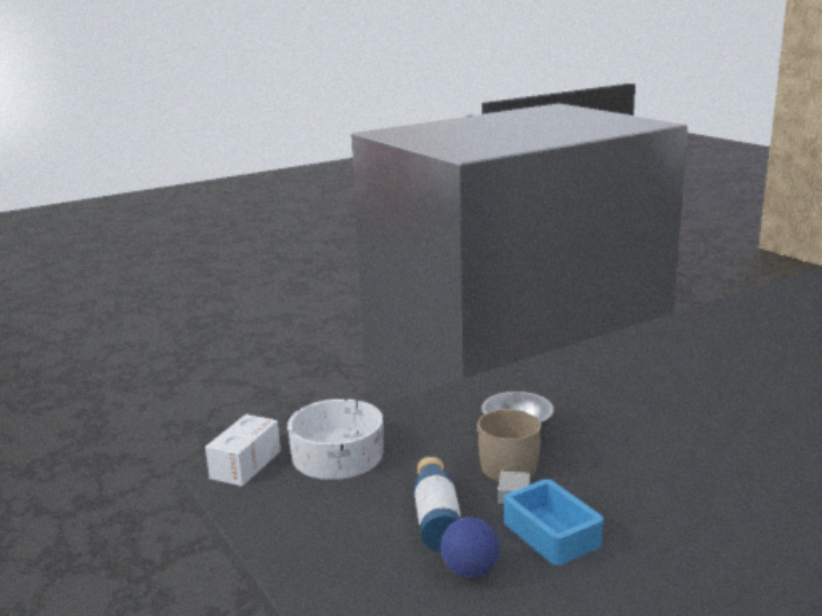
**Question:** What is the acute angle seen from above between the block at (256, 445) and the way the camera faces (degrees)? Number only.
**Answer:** 25

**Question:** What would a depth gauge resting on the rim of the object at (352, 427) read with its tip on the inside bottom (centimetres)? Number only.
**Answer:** 4.0

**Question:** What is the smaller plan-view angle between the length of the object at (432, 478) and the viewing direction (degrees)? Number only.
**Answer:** 4

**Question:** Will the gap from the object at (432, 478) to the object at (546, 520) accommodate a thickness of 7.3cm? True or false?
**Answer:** False

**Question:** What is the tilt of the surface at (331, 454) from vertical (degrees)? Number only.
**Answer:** 2

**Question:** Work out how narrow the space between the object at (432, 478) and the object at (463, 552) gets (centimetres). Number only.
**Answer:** 0.6

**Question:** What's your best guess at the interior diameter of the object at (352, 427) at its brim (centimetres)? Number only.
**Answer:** 10.5

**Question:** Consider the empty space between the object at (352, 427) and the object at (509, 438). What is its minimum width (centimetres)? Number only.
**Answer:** 11.7

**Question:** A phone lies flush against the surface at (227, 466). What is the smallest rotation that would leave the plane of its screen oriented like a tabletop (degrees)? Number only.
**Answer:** 90

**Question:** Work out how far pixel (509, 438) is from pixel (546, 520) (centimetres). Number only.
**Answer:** 10.1

